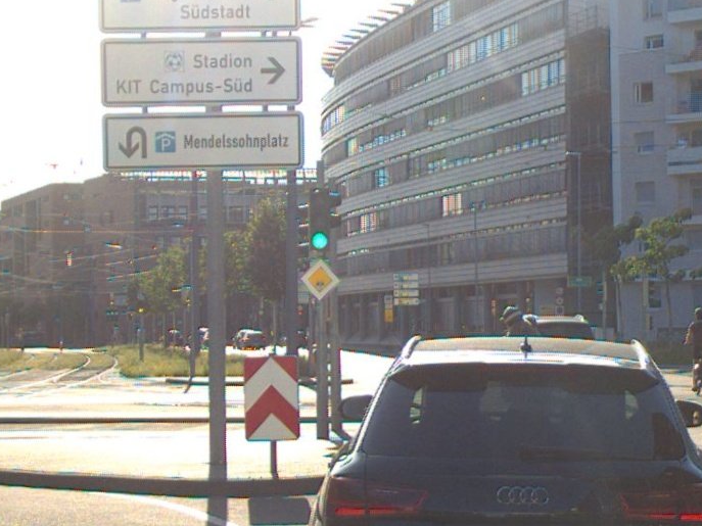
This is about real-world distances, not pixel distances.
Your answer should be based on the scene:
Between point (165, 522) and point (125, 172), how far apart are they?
4.86 m

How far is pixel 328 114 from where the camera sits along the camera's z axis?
16.7 meters

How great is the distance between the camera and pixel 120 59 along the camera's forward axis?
55.5 ft

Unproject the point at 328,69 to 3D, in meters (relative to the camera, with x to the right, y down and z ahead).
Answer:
(-0.21, -1.83, 16.69)

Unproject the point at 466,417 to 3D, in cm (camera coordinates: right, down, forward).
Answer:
(44, 57, 636)

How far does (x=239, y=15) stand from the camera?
1679cm

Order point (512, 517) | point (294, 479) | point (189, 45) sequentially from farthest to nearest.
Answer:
point (189, 45) → point (294, 479) → point (512, 517)

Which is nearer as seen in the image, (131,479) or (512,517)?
(512,517)

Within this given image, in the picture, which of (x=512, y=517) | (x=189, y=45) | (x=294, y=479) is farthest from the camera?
(x=189, y=45)

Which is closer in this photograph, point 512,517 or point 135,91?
point 512,517

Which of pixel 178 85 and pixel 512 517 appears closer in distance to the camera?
pixel 512 517

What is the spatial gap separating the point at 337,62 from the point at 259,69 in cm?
83

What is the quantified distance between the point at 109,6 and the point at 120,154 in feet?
4.60

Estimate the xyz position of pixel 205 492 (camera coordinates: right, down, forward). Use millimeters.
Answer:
(-1293, 1975, 15076)

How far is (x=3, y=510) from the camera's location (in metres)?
14.3

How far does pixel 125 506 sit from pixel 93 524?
1.25 meters

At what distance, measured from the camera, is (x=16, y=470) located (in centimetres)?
1755

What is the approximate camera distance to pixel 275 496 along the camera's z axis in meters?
15.0

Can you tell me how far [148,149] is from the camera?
16873 millimetres

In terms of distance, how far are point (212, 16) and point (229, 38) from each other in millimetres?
330

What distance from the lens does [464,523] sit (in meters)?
6.18

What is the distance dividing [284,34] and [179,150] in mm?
1568

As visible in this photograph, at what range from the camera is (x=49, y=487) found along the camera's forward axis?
55.6 ft
